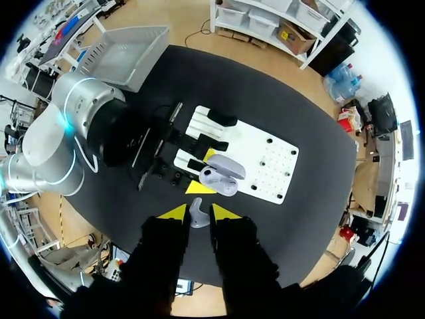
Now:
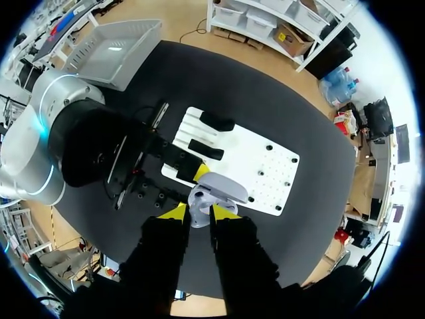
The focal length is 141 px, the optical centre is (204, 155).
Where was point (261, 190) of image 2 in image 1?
[264, 179]
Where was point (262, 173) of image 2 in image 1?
[264, 164]
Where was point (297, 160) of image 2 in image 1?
[296, 152]
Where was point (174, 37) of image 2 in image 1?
[178, 38]
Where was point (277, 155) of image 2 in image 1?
[278, 147]
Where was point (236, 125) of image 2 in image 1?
[238, 121]
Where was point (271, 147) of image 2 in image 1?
[271, 141]
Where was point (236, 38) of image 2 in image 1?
[239, 37]
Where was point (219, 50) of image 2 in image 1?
[224, 50]
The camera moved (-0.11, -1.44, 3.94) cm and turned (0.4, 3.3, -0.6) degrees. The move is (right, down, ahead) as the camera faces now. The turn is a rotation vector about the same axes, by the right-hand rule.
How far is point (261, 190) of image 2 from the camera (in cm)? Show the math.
Same point in image 1: (264, 179)
Lens distortion: too large to triangulate
Depth: about 28.7 cm
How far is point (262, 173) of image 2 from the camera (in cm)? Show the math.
Same point in image 1: (264, 164)
Lens distortion: too large to triangulate
Depth: about 28.0 cm
